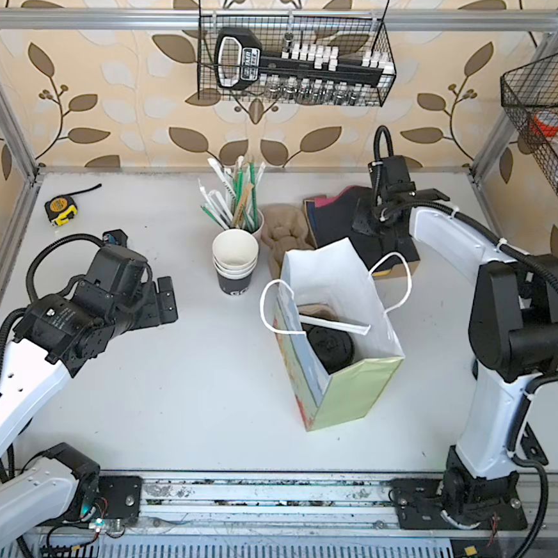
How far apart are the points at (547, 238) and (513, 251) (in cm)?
58.4
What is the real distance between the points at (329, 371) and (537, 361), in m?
0.24
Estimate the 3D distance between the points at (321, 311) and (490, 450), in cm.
35.5
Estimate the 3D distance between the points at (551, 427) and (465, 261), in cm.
46.6
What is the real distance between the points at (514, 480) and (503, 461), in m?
0.05
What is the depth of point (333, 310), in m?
0.89
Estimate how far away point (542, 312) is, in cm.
54.9
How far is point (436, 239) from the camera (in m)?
0.66
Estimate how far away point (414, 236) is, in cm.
71.0
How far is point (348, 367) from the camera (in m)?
0.63
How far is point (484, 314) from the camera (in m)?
0.55
